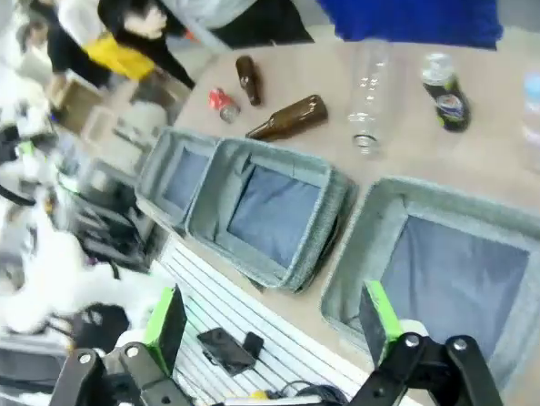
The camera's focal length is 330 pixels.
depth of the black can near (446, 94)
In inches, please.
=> The black can near (446, 94) sits about 16 inches away.
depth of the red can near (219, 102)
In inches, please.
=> The red can near (219, 102) sits about 34 inches away.
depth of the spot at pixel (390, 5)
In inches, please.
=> The spot at pixel (390, 5) sits about 23 inches away.
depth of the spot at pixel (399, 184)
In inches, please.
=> The spot at pixel (399, 184) sits about 17 inches away.
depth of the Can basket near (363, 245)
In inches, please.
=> The Can basket near (363, 245) sits about 19 inches away.
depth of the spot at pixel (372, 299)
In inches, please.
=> The spot at pixel (372, 299) sits about 5 inches away.
